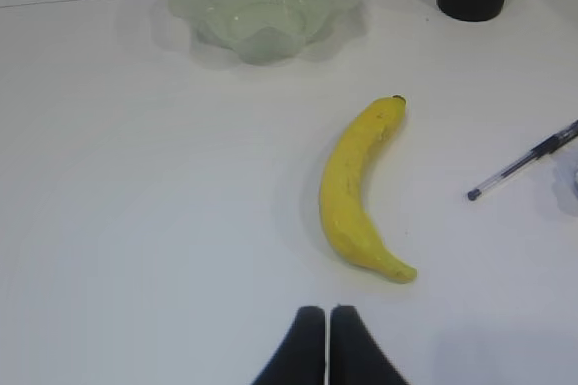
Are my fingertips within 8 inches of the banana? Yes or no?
No.
